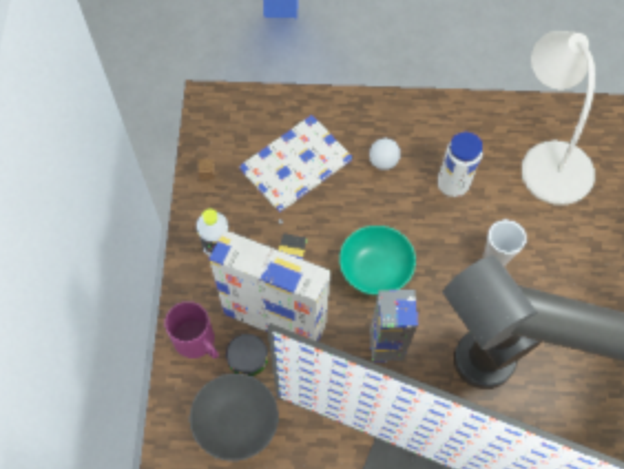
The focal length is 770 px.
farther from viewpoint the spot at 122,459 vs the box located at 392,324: the spot at 122,459
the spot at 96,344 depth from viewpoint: 1.83 metres
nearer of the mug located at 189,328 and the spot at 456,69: the mug located at 189,328
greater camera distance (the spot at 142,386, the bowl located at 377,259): the spot at 142,386
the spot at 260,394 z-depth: 1.50 metres
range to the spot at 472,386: 1.53 metres
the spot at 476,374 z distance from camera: 1.51 metres
